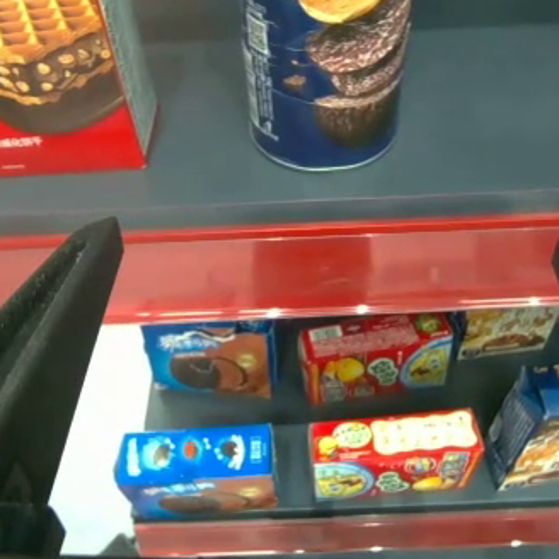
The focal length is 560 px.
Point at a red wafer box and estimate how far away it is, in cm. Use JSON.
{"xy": [382, 455], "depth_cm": 47.0}
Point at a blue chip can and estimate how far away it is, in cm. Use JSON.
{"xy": [324, 55], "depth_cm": 19.4}
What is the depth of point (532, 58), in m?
0.277
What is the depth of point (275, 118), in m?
0.219
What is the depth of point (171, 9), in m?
0.328
